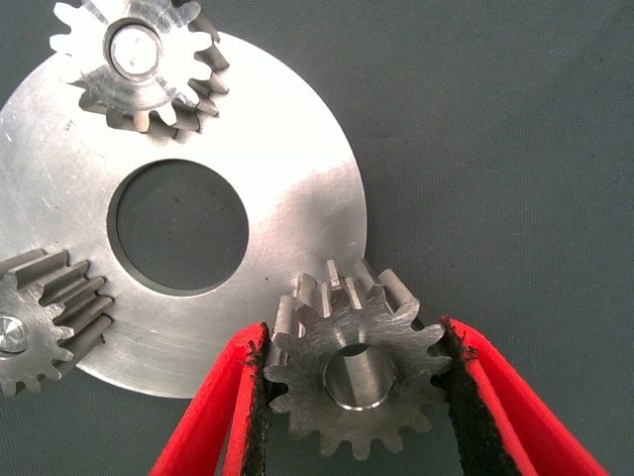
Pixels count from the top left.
Can you tell how far the point at (50, 451) is from the camera, in cm? Tell me briefly. Somewhere near 16.2 cm.
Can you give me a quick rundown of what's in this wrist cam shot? A flat, round metal plate with a big center hole is lying on a dark surface, with metal gears around it. The red and black gripper fingers at the bottom are on either side of one of the gears, while other gears sit on the plate near its edge.
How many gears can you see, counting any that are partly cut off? There are three gears in view.
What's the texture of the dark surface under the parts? It has a fine, ribbed texture of thin, closely spaced lines.
Check whether the distance from the camera to the disc at (286, 198) exceeds 10 cm. Yep
What margin of depth does the point at (61, 399) have over the point at (91, 172), in cm? Tell me briefly. 2.7 cm, approximately.
Find the distance between the point at (72, 101) and the camera. Measure in cm. Tell me briefly. Looks like 12.4 cm.
